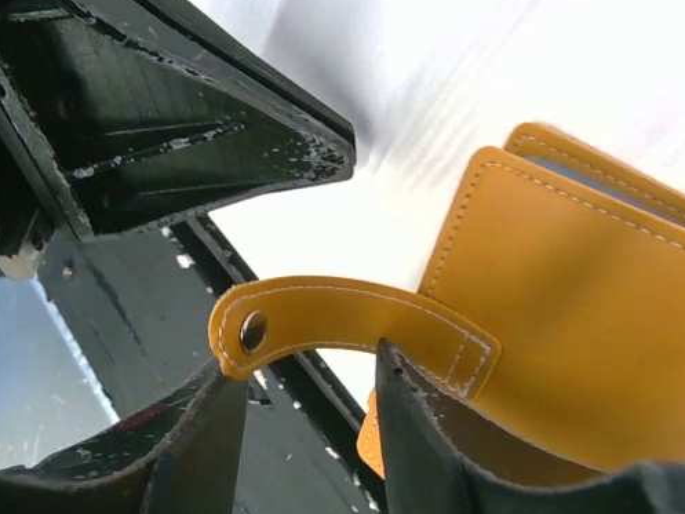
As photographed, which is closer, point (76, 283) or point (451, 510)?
point (451, 510)

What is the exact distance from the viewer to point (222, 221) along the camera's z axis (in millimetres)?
222

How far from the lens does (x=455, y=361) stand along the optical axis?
0.444ft

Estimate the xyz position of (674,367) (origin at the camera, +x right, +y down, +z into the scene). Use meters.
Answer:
(0.070, 0.023, 0.114)

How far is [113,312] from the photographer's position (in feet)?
0.914

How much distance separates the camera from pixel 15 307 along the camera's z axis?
0.363 meters

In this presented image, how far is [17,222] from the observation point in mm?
136

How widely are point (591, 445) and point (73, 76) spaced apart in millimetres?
152

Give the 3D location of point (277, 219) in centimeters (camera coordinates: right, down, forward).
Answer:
(-2.4, -1.4, 20.3)

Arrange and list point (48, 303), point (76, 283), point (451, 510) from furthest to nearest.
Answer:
point (48, 303) > point (76, 283) > point (451, 510)

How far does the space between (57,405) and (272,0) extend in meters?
0.289

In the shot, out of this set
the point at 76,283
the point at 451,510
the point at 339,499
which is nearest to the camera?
the point at 451,510

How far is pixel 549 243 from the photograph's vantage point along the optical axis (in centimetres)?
12.3

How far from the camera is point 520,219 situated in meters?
0.125

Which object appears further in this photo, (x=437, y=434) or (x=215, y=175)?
(x=215, y=175)

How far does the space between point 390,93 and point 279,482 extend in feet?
0.516

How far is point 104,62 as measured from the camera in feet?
0.424

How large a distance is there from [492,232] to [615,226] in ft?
0.084

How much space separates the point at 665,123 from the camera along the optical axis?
0.406 feet

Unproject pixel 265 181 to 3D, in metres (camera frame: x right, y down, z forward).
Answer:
(-0.023, -0.022, 0.161)

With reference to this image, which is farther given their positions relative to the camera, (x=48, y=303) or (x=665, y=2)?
(x=48, y=303)

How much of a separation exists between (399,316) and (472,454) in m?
0.060

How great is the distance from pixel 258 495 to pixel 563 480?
191 millimetres
